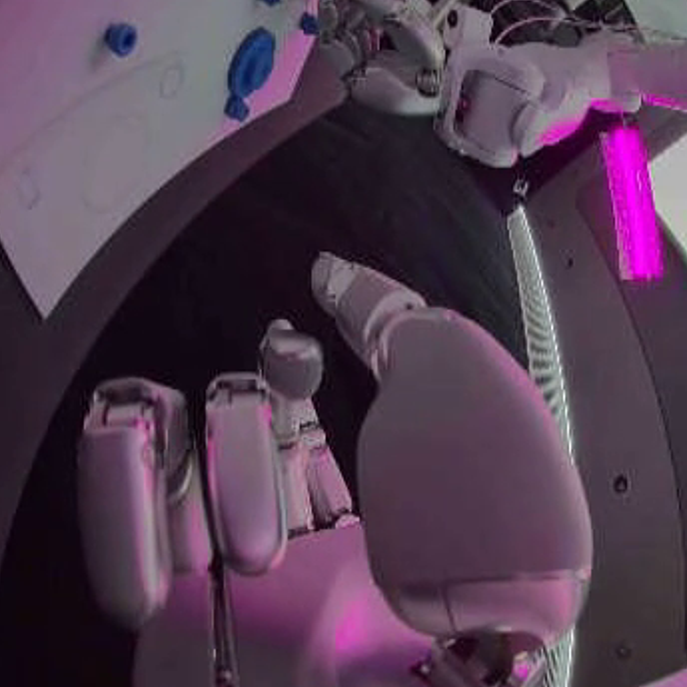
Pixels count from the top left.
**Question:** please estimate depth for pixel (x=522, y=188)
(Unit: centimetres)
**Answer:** 248.0 cm

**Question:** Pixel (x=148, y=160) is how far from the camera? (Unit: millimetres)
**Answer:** 179 mm

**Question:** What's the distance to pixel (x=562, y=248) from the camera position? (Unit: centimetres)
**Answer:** 181.2 cm

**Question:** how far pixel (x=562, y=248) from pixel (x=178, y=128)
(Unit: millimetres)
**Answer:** 2620 mm

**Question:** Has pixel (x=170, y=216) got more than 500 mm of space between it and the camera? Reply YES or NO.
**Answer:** NO

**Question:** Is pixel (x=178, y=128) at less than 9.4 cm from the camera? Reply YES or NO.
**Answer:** NO

